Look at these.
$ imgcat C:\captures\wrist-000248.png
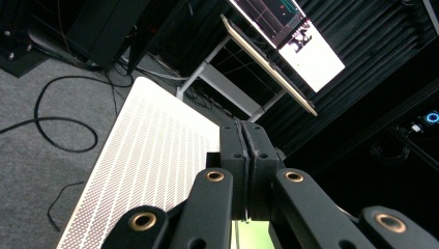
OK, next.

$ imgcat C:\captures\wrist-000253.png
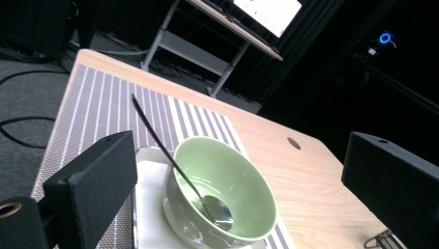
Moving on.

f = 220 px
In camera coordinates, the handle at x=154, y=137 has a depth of 0.17 m.
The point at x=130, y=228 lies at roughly 0.20 m from the camera.
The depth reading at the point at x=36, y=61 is 1.29 m.
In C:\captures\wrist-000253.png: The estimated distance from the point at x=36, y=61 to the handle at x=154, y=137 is 1.55 m.
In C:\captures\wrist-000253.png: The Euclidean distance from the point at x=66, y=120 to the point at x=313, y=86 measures 1.74 m.
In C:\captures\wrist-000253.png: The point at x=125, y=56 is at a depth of 1.95 m.
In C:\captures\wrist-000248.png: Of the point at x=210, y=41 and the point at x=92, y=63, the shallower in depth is the point at x=92, y=63.
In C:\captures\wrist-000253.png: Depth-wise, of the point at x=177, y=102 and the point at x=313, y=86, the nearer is the point at x=177, y=102.
